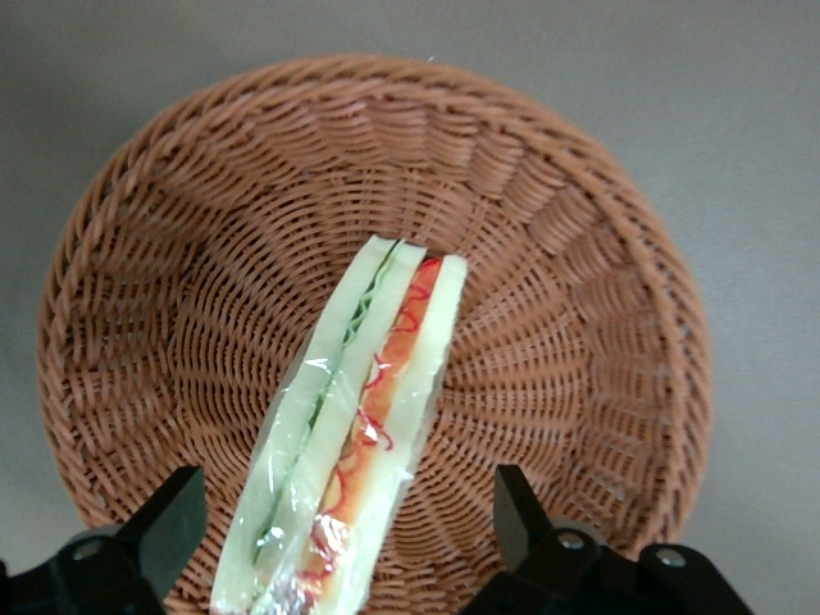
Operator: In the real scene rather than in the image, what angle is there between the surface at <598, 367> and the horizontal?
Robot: 58 degrees.
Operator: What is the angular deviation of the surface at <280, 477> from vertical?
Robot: 52 degrees.
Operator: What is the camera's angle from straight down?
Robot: 13 degrees.
